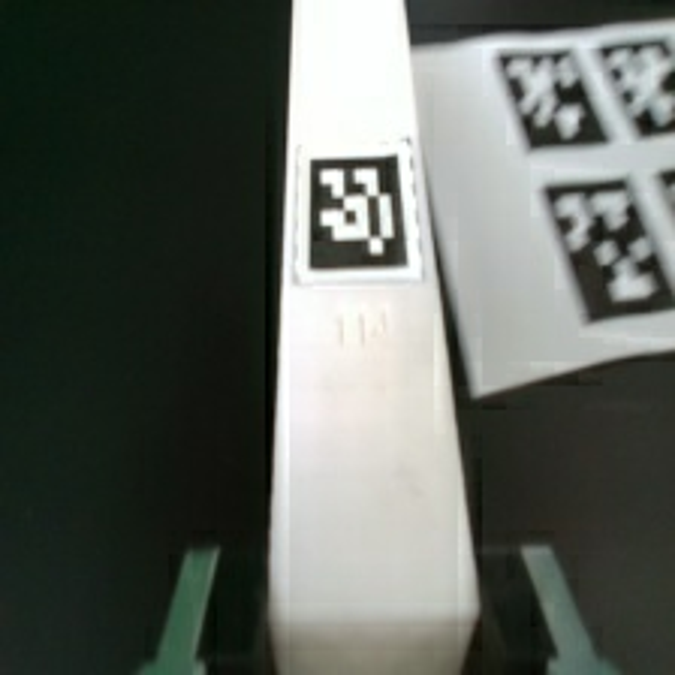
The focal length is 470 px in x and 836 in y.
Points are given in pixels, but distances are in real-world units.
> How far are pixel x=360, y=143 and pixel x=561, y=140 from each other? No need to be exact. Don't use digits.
One hundred seventy-nine millimetres.
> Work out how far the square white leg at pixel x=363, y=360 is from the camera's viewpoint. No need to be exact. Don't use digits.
Eighty-three millimetres.
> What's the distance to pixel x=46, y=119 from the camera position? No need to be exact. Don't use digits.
Two hundred thirty-nine millimetres.
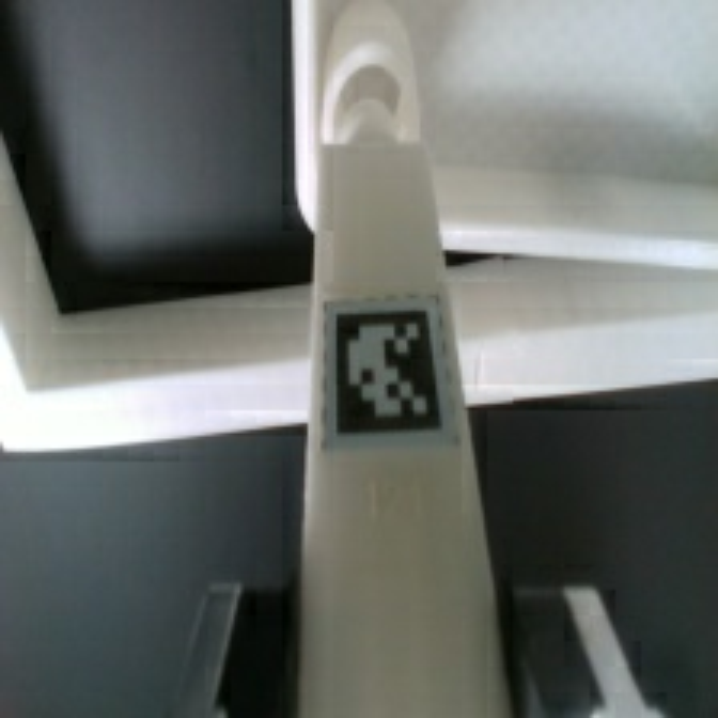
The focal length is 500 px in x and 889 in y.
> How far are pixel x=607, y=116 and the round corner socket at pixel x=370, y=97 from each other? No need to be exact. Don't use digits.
Ninety-eight millimetres.
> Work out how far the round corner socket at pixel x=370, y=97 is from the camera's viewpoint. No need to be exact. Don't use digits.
One hundred sixty-eight millimetres.
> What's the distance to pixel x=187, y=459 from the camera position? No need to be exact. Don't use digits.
Two hundred seventy-one millimetres.
